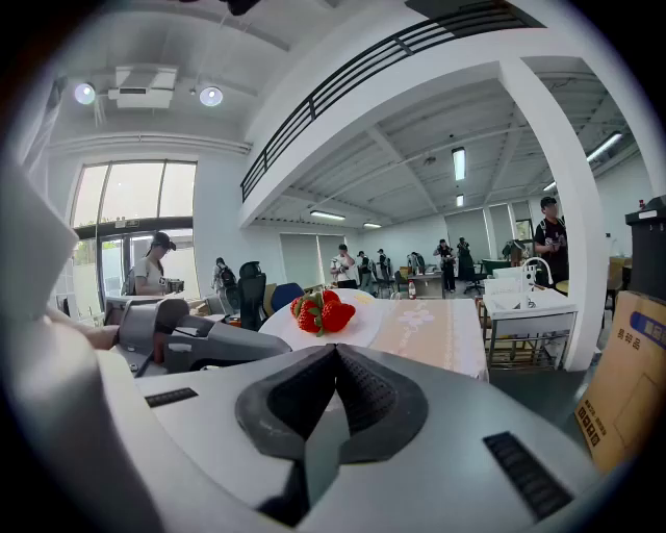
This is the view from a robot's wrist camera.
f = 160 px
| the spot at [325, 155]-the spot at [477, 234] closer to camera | the spot at [325, 155] |
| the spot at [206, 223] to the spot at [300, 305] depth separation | 303cm |
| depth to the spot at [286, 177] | 210cm |
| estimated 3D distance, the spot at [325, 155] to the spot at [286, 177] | 70cm |
